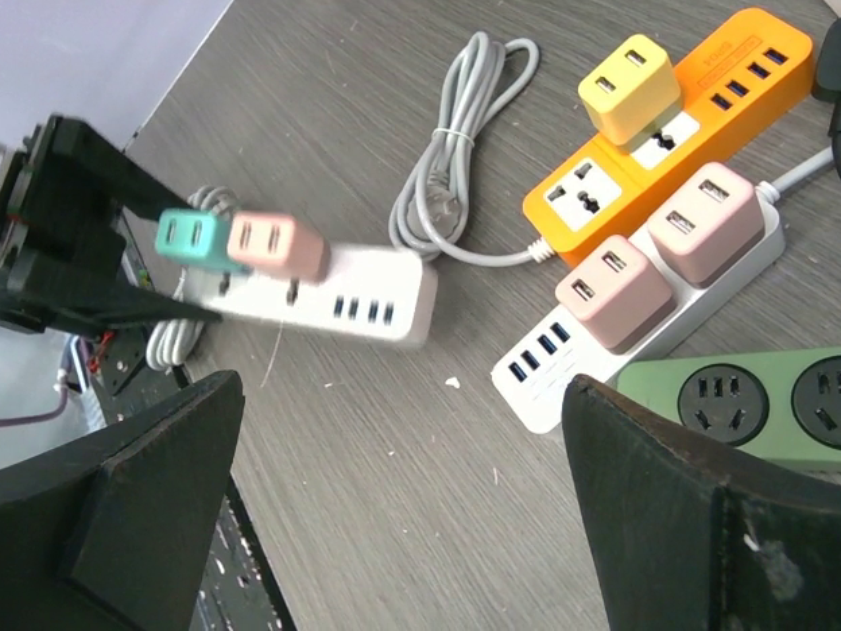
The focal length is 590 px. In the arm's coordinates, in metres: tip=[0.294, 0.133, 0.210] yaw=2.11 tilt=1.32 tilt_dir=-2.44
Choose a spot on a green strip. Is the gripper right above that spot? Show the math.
Green strip: pixel (814, 409)
Spot straight below the gripper: (602, 474)
Gap right in the picture ≈ 0.097 m
Gap up in the picture ≈ 0.013 m
Picture right, in the arm's axes = (cos(yaw), sin(yaw)) = (cos(2.11), sin(2.11)) = (-0.513, 0.858)
Picture up, in the arm's axes = (-sin(yaw), cos(yaw)) = (-0.858, -0.513)
Move = gap right × picture right + gap up × picture up = 0.097 × (-0.513, 0.858) + 0.013 × (-0.858, -0.513) = (-0.061, 0.077) m
New position = tip + move = (0.294, 0.133) + (-0.061, 0.077) = (0.233, 0.210) m
Length of the move = √((-0.061)² + 0.077²) = 0.098 m
Lined up (within 0.02 m)? 0.098 ≥ 0.02, so no
